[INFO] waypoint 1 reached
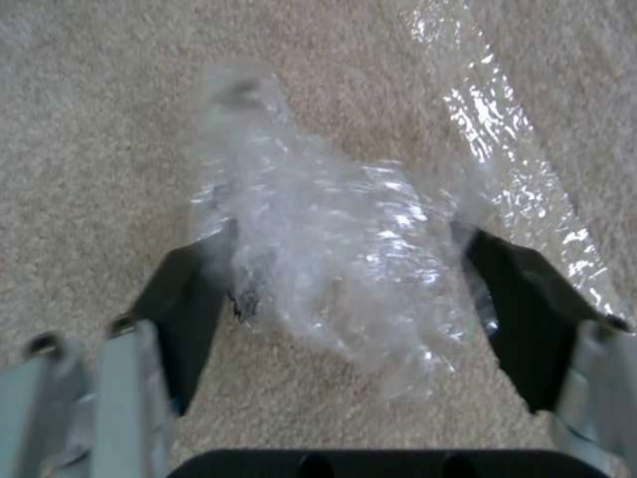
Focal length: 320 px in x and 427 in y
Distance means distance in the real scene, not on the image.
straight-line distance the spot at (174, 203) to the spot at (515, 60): 196 millimeters
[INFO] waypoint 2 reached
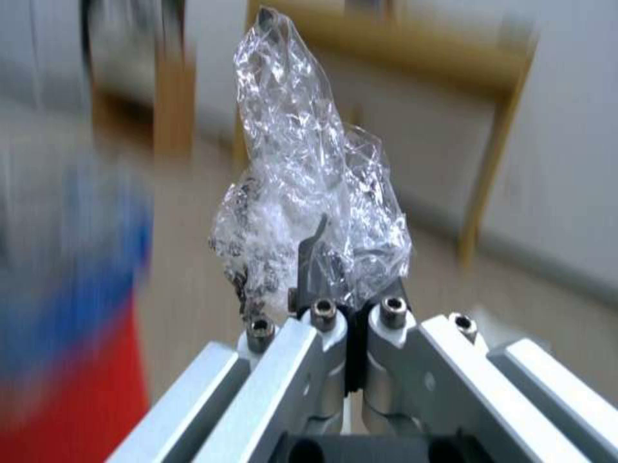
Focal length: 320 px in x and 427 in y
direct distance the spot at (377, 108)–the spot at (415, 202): 512 millimeters
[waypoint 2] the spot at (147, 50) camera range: 1501 millimeters
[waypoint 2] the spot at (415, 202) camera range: 1979 millimeters
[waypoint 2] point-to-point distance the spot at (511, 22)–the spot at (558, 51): 252 millimeters
